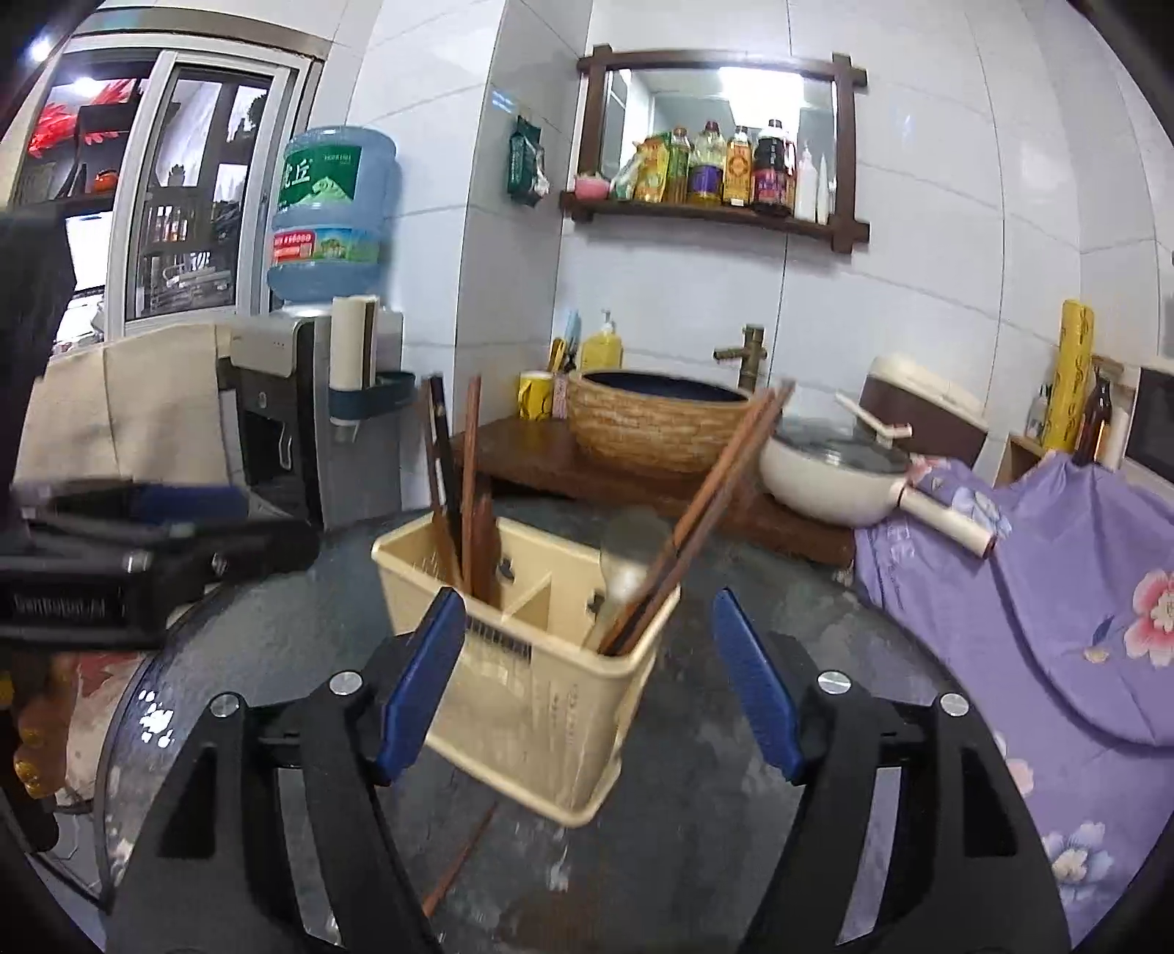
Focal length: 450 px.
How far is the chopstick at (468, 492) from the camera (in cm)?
26.9
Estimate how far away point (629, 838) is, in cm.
20.7
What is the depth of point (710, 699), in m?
0.328
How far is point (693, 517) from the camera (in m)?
0.206
